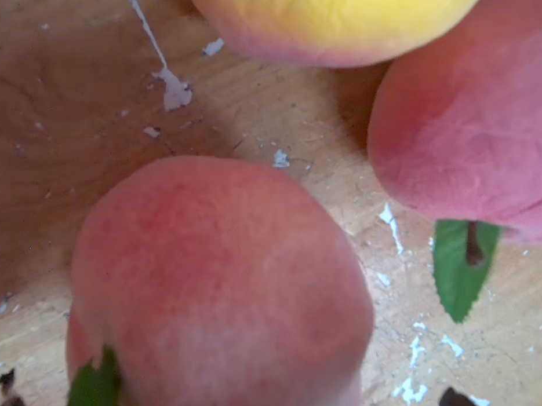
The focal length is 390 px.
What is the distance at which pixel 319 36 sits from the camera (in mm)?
81

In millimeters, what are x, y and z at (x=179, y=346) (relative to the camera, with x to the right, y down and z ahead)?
(-16, 23, 65)

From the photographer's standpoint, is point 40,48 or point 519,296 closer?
point 40,48

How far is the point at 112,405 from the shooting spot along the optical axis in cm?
6.5

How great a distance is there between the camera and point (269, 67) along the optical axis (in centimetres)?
13.4

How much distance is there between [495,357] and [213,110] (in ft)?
0.563

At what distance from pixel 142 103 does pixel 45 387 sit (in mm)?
94

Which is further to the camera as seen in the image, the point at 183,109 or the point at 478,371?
the point at 478,371

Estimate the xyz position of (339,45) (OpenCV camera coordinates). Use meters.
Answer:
(0.014, -0.031, 0.083)

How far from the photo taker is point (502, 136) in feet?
0.332

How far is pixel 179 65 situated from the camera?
0.400 ft

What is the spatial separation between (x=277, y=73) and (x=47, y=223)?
0.089m

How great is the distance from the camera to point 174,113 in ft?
0.407

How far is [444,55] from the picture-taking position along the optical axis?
10.9 cm

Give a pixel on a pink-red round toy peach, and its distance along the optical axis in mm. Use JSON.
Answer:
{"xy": [219, 295], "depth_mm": 68}

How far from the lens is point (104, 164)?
4.64 inches

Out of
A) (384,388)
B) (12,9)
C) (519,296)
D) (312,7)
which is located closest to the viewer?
(312,7)
